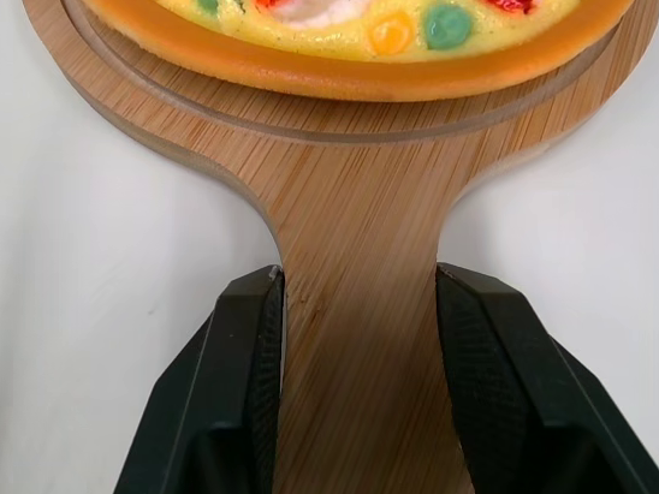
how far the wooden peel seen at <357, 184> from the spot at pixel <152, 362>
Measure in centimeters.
The distance separating the wooden peel seen at <357, 184> and the spot at pixel <152, 362> is roughly 5.8 centimeters.
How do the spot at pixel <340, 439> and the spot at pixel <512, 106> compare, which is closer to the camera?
Of the spot at pixel <340, 439> and the spot at pixel <512, 106>, the lower depth value goes to the spot at pixel <340, 439>.
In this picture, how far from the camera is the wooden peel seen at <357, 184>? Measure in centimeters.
The wooden peel seen at <357, 184> has a depth from the camera of 10.3 centimeters.
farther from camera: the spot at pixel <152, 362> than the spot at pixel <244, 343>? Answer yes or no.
Yes.
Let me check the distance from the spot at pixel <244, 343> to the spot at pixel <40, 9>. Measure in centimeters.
As the crow flies, the spot at pixel <244, 343> to the spot at pixel <40, 9> is 10.8 centimeters.
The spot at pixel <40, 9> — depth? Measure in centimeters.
The spot at pixel <40, 9> has a depth from the camera of 11.6 centimeters.
